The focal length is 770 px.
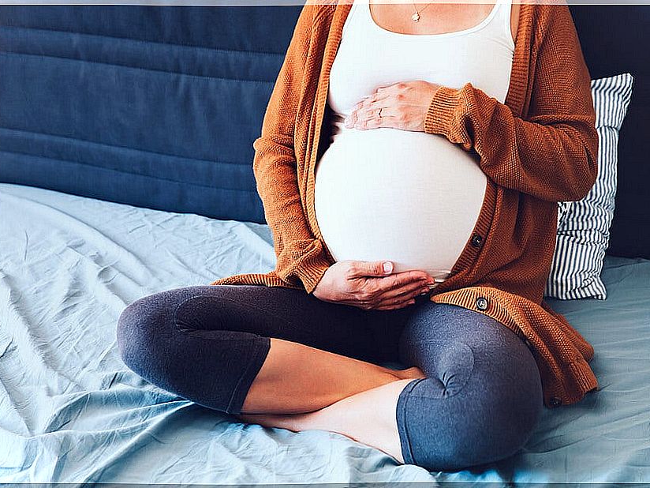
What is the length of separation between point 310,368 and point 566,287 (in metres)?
0.59

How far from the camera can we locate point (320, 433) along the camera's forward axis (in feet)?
3.29

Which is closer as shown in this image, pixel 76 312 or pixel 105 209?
pixel 76 312

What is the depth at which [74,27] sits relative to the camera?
74.5 inches

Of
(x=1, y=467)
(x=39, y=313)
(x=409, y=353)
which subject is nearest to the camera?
(x=1, y=467)

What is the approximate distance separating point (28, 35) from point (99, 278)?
31.9 inches

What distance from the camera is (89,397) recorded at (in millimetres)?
1064

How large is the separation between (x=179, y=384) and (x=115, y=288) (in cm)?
49

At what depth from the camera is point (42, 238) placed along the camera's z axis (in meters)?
1.66

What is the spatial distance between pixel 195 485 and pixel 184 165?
3.52 feet

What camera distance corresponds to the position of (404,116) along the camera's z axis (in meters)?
1.13

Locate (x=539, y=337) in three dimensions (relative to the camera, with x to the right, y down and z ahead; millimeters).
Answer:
(295, 128, 1049)

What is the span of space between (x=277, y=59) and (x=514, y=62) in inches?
28.1

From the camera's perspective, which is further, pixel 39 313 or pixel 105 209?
pixel 105 209

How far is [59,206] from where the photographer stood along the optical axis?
184 cm

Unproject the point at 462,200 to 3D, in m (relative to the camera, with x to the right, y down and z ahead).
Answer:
(0.20, -0.06, 1.11)

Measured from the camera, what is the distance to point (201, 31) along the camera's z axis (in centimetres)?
179

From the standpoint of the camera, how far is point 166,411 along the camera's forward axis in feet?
3.39

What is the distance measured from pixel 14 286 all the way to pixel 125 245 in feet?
0.86

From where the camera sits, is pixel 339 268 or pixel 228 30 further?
pixel 228 30

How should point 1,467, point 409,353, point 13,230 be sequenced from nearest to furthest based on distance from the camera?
point 1,467 < point 409,353 < point 13,230

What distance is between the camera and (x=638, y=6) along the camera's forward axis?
1502mm

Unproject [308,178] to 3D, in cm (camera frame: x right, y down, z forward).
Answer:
(-3, -10, 122)
